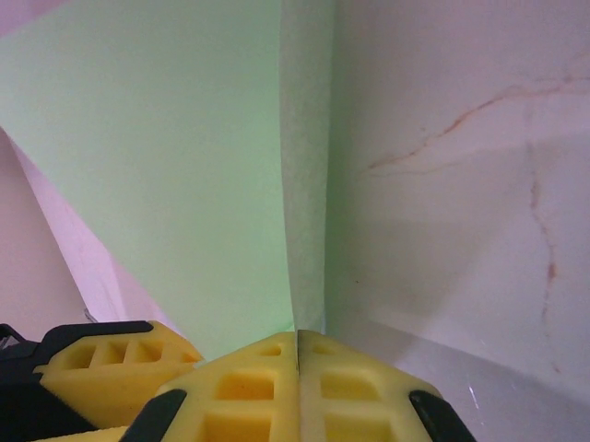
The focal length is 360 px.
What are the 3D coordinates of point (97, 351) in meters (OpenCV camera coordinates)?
(-0.072, 0.048, 0.132)

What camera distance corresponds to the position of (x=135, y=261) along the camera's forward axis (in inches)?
9.18

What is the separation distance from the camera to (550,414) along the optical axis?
0.265 ft

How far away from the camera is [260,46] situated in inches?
3.81

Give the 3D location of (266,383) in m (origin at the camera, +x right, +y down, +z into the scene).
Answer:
(-0.005, 0.032, 0.072)

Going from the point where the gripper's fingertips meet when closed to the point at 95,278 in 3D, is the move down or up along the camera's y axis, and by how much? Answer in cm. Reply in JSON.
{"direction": "down", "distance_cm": 3.8}

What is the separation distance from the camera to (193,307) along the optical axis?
0.634 ft

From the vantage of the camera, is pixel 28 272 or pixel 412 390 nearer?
pixel 412 390

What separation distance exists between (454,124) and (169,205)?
0.135 meters

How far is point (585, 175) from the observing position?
0.197 feet

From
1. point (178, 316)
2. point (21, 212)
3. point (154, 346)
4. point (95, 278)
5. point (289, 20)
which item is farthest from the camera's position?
point (21, 212)

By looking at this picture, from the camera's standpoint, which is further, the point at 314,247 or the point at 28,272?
the point at 28,272

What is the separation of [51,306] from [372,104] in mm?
707

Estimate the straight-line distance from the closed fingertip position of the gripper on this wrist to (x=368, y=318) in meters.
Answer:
0.029

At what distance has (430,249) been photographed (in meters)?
0.087

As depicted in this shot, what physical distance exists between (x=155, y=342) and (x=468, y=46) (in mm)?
136

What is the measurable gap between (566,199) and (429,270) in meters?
0.034

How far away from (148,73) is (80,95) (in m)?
0.084

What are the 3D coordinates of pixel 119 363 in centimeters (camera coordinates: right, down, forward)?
(-6.5, 5.3, 13.5)

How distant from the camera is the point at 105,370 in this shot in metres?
0.125

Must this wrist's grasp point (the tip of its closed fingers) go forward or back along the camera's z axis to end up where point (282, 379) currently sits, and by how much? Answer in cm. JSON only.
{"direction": "back", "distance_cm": 2.7}

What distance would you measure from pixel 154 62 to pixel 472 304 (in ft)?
0.444

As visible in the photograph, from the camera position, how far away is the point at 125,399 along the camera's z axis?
12.9 centimetres

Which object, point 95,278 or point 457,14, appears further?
point 95,278

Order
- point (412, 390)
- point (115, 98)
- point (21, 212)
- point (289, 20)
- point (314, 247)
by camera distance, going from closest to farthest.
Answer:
point (412, 390) < point (289, 20) < point (314, 247) < point (115, 98) < point (21, 212)

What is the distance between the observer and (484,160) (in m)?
0.071

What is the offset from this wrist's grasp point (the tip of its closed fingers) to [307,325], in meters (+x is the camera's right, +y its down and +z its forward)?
(0.003, 0.001, 0.024)
